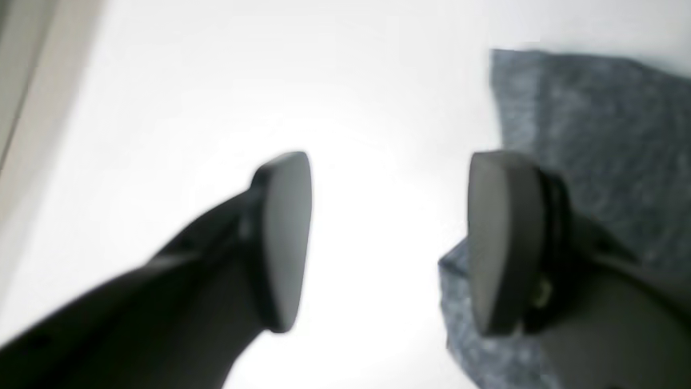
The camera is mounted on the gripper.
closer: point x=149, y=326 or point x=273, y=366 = point x=149, y=326
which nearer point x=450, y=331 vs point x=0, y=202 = point x=450, y=331
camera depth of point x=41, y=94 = 41.8 cm
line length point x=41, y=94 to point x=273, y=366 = 32.8 cm
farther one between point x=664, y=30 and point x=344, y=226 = point x=344, y=226
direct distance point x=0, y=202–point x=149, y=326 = 47.4 cm
